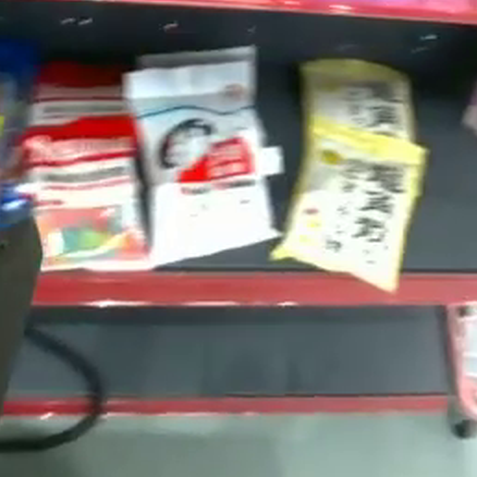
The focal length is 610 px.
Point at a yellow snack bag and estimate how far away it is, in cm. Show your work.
Position in the image: (363, 167)
Edges: (297, 187), (409, 219)
Size in the image = √((409 - 297)² + (219 - 187)²) = 116 px
Physical size ≈ 12.8 cm
Depth = focal length · physical size / size in the image = 610 · 12.8 / 116 = 67.3 cm
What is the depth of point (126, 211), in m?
0.636
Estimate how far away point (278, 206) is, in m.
0.676
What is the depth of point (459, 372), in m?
1.025
